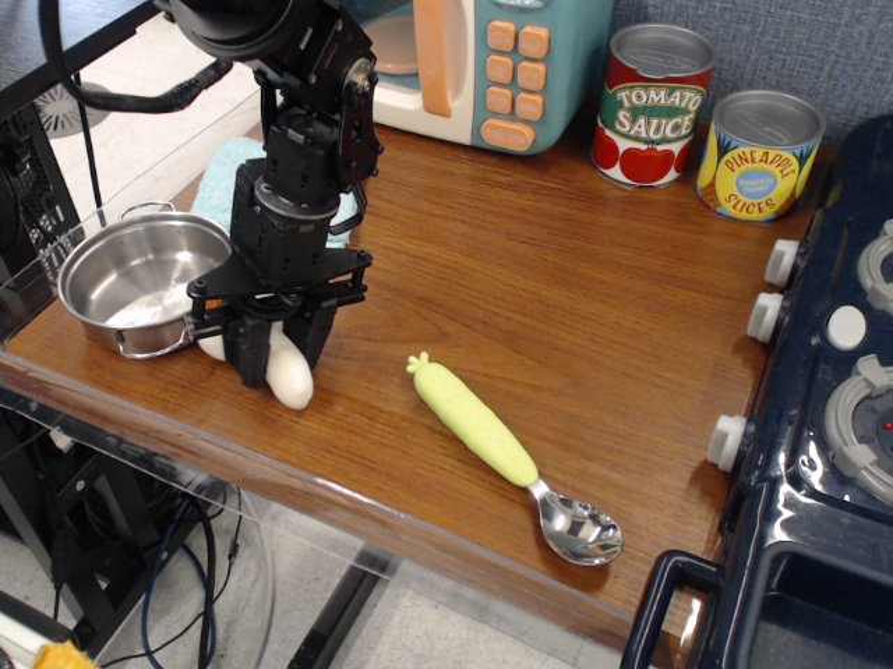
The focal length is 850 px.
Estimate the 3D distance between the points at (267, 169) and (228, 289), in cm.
6.0
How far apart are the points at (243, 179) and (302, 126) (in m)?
0.048
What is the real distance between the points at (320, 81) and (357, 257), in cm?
13.3
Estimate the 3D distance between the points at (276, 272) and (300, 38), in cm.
12.4
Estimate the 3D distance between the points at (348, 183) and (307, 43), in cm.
7.8
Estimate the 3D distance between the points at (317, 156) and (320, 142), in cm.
0.6
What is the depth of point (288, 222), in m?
0.384
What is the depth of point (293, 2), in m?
0.280
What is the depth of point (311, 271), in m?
0.419
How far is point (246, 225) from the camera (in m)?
0.415
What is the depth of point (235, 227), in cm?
42.4
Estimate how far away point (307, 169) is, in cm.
37.5
